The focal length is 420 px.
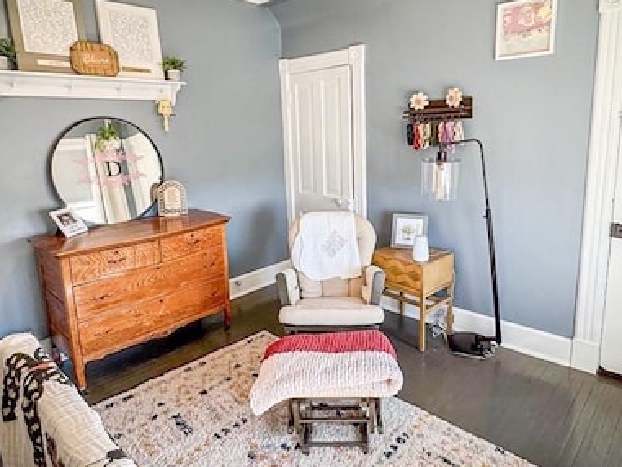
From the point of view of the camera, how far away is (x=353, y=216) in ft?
9.65

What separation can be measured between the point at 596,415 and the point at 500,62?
2.03 m

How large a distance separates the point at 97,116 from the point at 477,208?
2.65 meters

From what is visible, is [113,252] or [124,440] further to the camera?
[113,252]

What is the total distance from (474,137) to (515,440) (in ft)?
5.74

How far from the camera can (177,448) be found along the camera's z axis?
2052 mm

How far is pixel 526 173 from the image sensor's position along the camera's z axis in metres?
2.55

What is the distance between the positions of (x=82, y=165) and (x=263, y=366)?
1860mm

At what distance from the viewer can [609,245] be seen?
2.33 metres

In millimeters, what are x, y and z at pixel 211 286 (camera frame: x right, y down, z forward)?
(-702, 364, 3044)

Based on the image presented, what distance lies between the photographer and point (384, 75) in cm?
308

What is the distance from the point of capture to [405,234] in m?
3.07

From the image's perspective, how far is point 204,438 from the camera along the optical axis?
2.11 metres

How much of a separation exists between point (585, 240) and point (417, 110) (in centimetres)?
134

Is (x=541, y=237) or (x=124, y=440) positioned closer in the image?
(x=124, y=440)

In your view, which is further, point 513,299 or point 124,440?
point 513,299

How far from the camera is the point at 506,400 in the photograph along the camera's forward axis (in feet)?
7.58

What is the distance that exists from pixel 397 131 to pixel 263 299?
6.06 feet

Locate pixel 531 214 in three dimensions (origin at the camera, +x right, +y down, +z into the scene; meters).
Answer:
(1.38, -0.13, 2.59)

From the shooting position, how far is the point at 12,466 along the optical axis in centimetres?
128

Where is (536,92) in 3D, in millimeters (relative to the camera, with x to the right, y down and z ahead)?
(1346, -847, 2411)
